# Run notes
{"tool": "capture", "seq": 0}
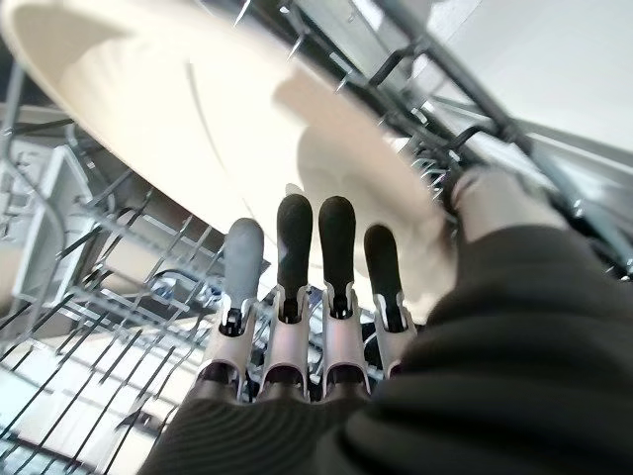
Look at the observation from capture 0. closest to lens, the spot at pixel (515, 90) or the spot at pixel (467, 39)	spot at pixel (515, 90)
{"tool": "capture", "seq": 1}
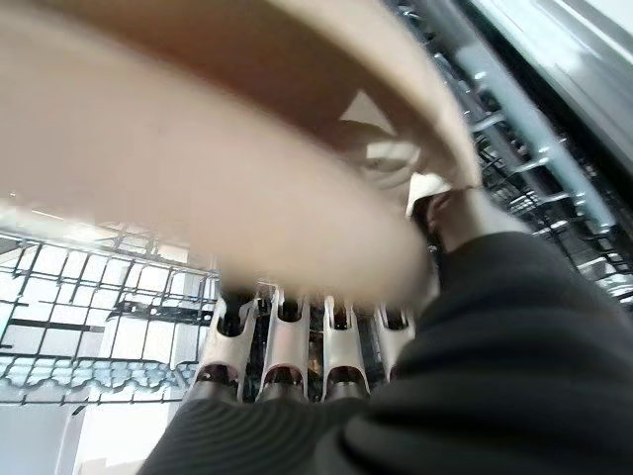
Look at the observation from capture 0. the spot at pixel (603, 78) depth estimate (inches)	7
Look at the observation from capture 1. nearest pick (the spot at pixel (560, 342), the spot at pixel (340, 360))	spot at pixel (560, 342)
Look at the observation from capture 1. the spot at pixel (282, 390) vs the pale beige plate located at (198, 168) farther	spot at pixel (282, 390)
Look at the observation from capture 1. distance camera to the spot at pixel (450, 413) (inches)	2
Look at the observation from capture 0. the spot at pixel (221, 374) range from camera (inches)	3
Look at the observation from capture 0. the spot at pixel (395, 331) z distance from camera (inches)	4
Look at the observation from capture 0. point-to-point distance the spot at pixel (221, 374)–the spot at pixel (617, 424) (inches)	3
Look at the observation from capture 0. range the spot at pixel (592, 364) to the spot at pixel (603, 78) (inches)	9
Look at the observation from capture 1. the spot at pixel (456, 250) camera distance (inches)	3
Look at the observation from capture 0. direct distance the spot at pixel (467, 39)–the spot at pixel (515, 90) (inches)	7
